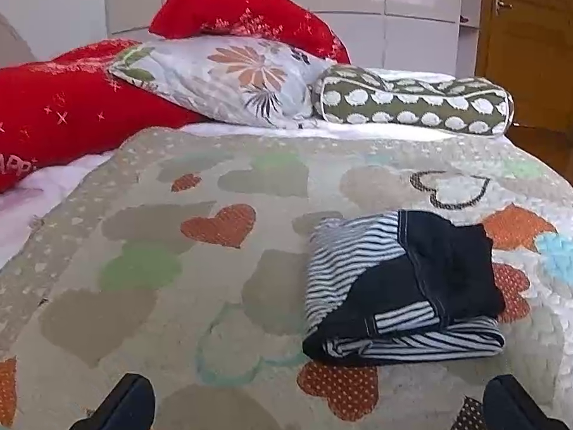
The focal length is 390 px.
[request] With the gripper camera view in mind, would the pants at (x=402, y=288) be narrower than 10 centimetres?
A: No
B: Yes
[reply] A
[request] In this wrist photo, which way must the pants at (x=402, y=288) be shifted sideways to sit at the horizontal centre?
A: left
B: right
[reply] A
